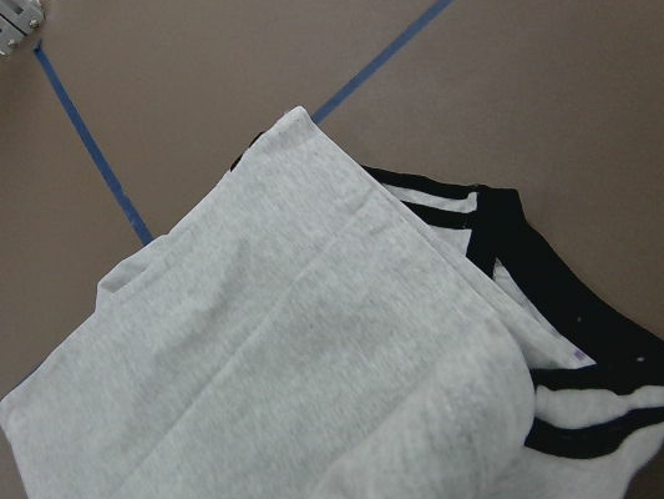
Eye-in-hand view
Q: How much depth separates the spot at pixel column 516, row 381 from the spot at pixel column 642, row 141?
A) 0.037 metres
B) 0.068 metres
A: B
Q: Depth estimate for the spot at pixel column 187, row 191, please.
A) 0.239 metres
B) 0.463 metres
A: B
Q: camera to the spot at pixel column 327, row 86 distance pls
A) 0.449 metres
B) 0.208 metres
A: A
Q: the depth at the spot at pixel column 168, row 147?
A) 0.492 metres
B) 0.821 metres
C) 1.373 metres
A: A
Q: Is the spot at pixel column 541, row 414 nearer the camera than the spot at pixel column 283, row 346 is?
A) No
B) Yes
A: B
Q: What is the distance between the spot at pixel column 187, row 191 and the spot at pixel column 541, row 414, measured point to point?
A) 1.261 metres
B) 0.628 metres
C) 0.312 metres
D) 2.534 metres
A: C
